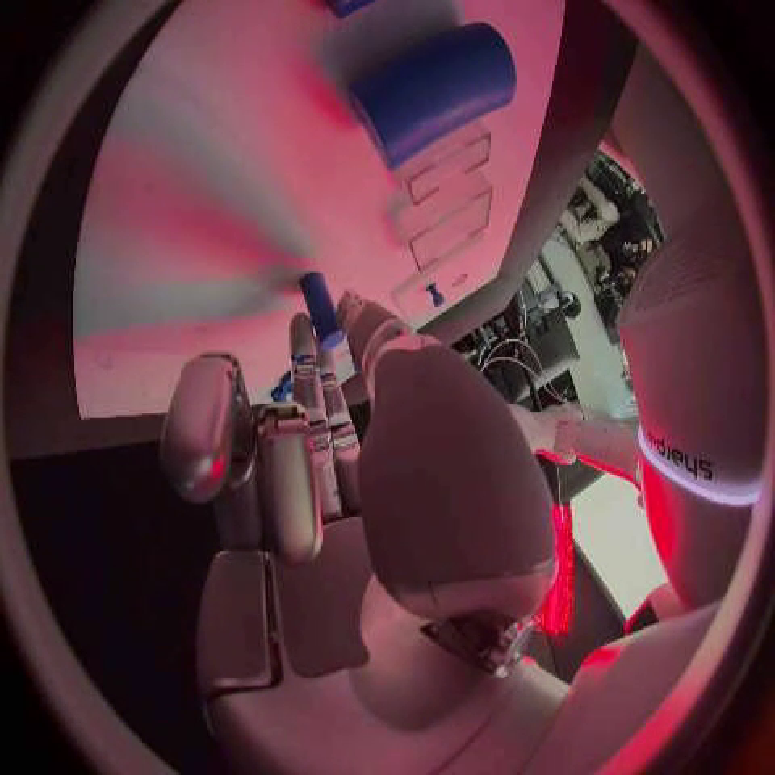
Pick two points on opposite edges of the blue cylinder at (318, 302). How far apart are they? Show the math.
Real span ~ 4.5 cm
Edge pixels: (309, 273), (333, 347)
Span in the image = sqrt((333 - 309)**2 + (347 - 273)**2) = 78 px
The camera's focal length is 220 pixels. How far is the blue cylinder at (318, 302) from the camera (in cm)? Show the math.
Depth = focal length * real span / span in the image = 220 * 4.5 / 78 = 12.7 cm
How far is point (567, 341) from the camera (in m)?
1.239
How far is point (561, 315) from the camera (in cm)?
126.4
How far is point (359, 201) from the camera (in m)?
0.107
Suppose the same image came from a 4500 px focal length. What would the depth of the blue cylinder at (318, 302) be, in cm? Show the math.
Depth = focal length * real span / span in the image = 4500 * 4.5 / 78 = 259.6 cm
